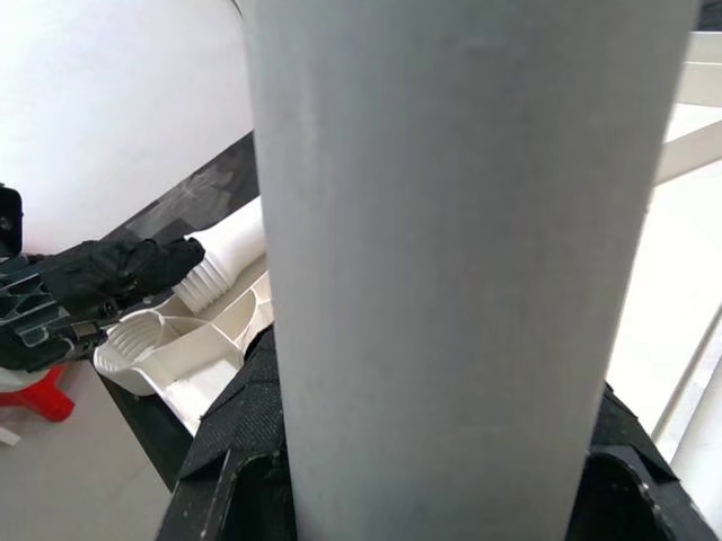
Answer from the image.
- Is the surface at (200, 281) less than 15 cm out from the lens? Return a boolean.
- false
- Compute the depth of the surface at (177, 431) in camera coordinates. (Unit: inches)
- about 11.7 in
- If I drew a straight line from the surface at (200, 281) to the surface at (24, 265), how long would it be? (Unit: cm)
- about 9.4 cm
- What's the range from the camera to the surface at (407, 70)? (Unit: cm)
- about 4.8 cm
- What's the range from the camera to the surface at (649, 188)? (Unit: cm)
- about 5.5 cm
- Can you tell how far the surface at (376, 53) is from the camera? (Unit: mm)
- about 48 mm
